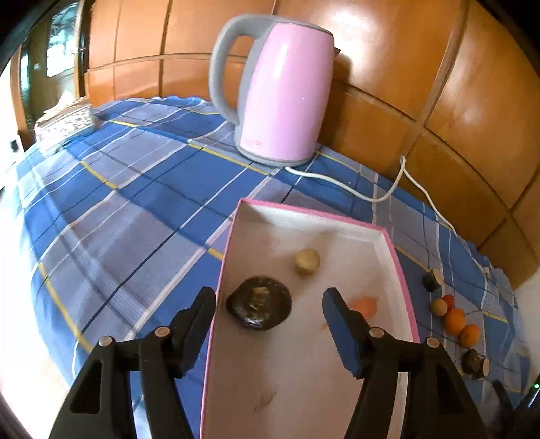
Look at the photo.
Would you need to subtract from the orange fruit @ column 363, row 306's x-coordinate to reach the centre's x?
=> yes
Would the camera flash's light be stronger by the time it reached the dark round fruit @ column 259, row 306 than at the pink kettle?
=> yes
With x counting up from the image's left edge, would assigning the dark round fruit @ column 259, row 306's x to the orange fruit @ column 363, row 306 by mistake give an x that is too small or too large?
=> too small
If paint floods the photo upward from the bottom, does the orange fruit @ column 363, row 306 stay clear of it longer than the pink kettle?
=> no
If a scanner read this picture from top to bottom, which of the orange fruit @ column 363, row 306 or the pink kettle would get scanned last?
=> the orange fruit
